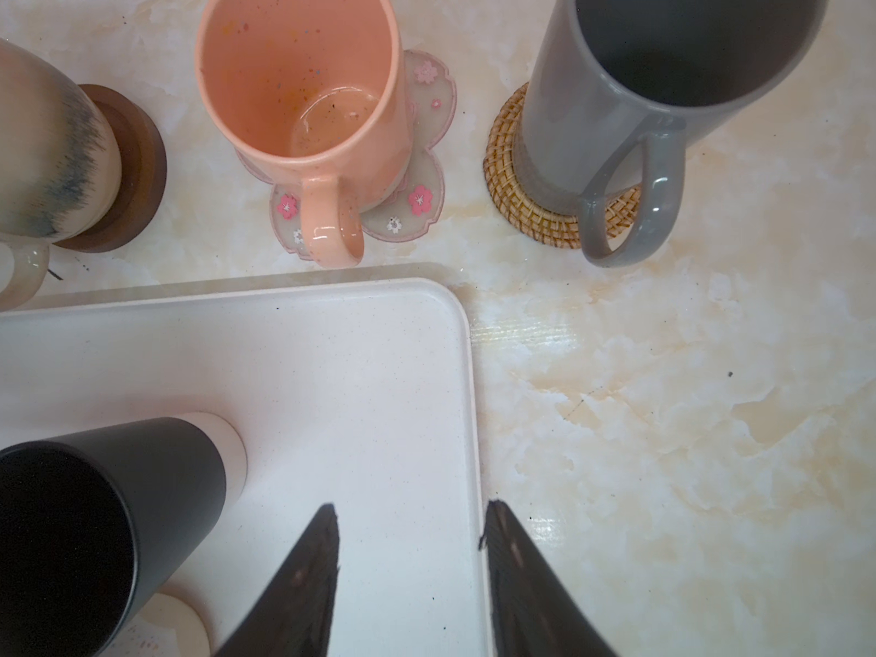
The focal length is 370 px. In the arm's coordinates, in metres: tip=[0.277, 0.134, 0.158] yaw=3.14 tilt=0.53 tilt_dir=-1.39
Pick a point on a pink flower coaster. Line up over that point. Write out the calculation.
Pink flower coaster: pixel (400, 220)
Spot straight below the gripper: (429, 411)
Offset right in the picture ≈ -0.019 m
Offset up in the picture ≈ 0.117 m
Picture right, in the arm's axes = (cos(yaw), sin(yaw)) = (cos(3.14), sin(3.14)) = (-1.000, 0.002)
Picture up, in the arm's axes = (-sin(yaw), cos(yaw)) = (-0.002, -1.000)
Move = offset right * picture right + offset up * picture up = -0.019 * (-1.000, 0.002) + 0.117 * (-0.002, -1.000) = (0.019, -0.117) m
Target = tip + move = (0.277, 0.134) + (0.019, -0.117) = (0.296, 0.017) m
Length of the move = sqrt(0.019^2 + (-0.117)^2) = 0.119 m
Lined up already (within 0.02 m)? 0.119 >= 0.02, so no
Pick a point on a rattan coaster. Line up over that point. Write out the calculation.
Rattan coaster: pixel (553, 229)
Spot straight below the gripper: (429, 411)
Offset right in the picture ≈ 0.079 m
Offset up in the picture ≈ 0.108 m
Picture right, in the arm's axes = (cos(yaw), sin(yaw)) = (cos(3.14), sin(3.14)) = (-1.000, 0.002)
Picture up, in the arm's axes = (-sin(yaw), cos(yaw)) = (-0.002, -1.000)
Move = offset right * picture right + offset up * picture up = 0.079 * (-1.000, 0.002) + 0.108 * (-0.002, -1.000) = (-0.079, -0.108) m
Target = tip + move = (0.277, 0.134) + (-0.079, -0.108) = (0.198, 0.026) m
Length of the move = sqrt((-0.079)^2 + (-0.108)^2) = 0.134 m
Lined up already (within 0.02 m)? 0.134 >= 0.02, so no
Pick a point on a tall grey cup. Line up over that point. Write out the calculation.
Tall grey cup: pixel (648, 103)
Spot straight below the gripper: (429, 411)
Offset right in the picture ≈ 0.076 m
Offset up in the picture ≈ 0.115 m
Picture right, in the arm's axes = (cos(yaw), sin(yaw)) = (cos(3.14), sin(3.14)) = (-1.000, 0.002)
Picture up, in the arm's axes = (-sin(yaw), cos(yaw)) = (-0.002, -1.000)
Move = offset right * picture right + offset up * picture up = 0.076 * (-1.000, 0.002) + 0.115 * (-0.002, -1.000) = (-0.076, -0.115) m
Target = tip + move = (0.277, 0.134) + (-0.076, -0.115) = (0.201, 0.019) m
Length of the move = sqrt((-0.076)^2 + (-0.115)^2) = 0.138 m
Lined up already (within 0.02 m)? 0.138 >= 0.02, so no
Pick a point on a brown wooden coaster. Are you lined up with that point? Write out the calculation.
Brown wooden coaster: pixel (144, 165)
Spot straight below the gripper: (429, 411)
Offset right in the picture ≈ -0.194 m
Offset up in the picture ≈ 0.155 m
Picture right, in the arm's axes = (cos(yaw), sin(yaw)) = (cos(3.14), sin(3.14)) = (-1.000, 0.002)
Picture up, in the arm's axes = (-sin(yaw), cos(yaw)) = (-0.002, -1.000)
Move = offset right * picture right + offset up * picture up = -0.194 * (-1.000, 0.002) + 0.155 * (-0.002, -1.000) = (0.194, -0.155) m
Target = tip + move = (0.277, 0.134) + (0.194, -0.155) = (0.471, -0.021) m
Length of the move = sqrt(0.194^2 + (-0.155)^2) = 0.248 m
Lined up (within 0.02 m)? 0.248 >= 0.02, so no
